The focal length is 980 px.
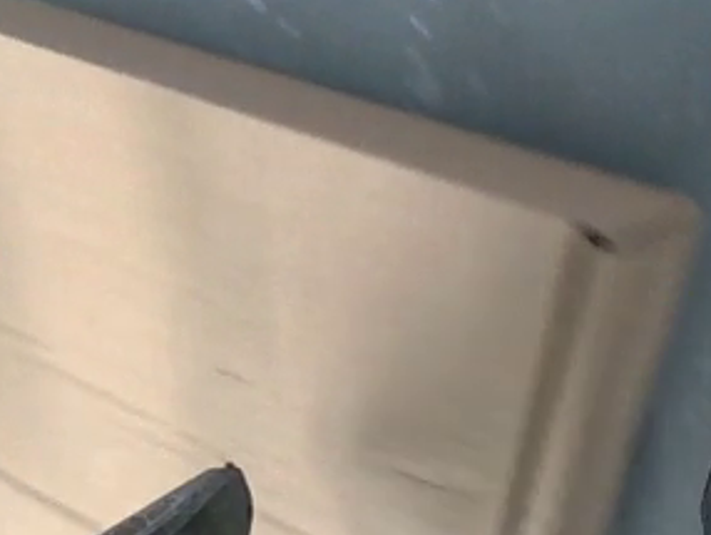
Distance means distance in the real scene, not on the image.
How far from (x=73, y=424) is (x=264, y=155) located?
0.07 metres

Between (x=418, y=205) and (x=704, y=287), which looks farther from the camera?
(x=704, y=287)

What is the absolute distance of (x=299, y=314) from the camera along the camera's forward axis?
0.545 feet

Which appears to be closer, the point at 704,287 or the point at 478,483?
the point at 478,483

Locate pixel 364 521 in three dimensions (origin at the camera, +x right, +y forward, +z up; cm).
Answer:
(0.2, 16.4, -4.3)

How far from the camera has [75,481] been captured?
0.21 m

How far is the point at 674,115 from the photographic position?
0.611 ft

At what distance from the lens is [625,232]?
141mm

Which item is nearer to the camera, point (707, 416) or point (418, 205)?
point (418, 205)

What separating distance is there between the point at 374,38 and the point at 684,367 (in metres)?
0.10

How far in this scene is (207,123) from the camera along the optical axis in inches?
6.75

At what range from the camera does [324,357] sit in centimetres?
16.4

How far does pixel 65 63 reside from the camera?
188 millimetres

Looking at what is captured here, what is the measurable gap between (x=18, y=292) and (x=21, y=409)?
2.5 cm

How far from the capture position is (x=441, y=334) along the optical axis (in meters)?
0.15

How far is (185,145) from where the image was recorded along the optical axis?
175 millimetres

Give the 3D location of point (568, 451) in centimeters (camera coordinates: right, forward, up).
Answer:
(3.3, 14.6, -2.8)

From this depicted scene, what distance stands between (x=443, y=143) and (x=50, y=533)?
0.386 feet

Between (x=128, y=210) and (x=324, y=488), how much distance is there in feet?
0.20

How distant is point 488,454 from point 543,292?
0.03 meters

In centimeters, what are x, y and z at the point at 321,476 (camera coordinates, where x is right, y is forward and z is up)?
(-0.5, 16.8, -3.6)
